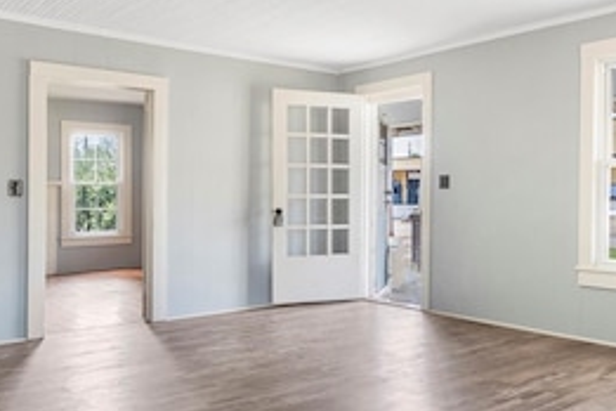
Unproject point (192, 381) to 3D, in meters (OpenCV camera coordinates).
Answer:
(-0.67, 1.11, 4.22)

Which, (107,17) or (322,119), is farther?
(322,119)

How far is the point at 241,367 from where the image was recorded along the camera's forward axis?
14.7ft

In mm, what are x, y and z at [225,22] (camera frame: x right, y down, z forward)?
(-636, -1562, 5628)

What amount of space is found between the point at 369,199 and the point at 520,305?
2.36 meters

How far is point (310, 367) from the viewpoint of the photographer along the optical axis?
4388mm

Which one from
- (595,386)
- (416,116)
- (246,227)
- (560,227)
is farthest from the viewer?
(416,116)

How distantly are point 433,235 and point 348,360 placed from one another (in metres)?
2.04

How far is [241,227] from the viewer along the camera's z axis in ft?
22.3

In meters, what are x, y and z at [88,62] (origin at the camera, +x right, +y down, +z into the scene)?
(-1.82, -1.25, 6.04)

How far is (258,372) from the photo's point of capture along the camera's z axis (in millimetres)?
4354

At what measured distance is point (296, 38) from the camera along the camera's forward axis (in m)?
6.05

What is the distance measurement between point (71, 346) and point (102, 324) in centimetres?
85

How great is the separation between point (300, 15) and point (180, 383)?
295 centimetres

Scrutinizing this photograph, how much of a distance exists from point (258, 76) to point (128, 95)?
3624 mm

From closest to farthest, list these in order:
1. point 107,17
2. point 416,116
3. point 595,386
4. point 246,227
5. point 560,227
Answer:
1. point 595,386
2. point 560,227
3. point 107,17
4. point 246,227
5. point 416,116

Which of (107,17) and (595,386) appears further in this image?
(107,17)

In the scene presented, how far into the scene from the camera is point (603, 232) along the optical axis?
4.56m

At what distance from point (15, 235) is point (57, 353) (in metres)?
1.12

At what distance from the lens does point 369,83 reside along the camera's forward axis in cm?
695

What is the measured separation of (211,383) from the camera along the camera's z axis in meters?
4.14

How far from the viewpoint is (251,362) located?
461cm
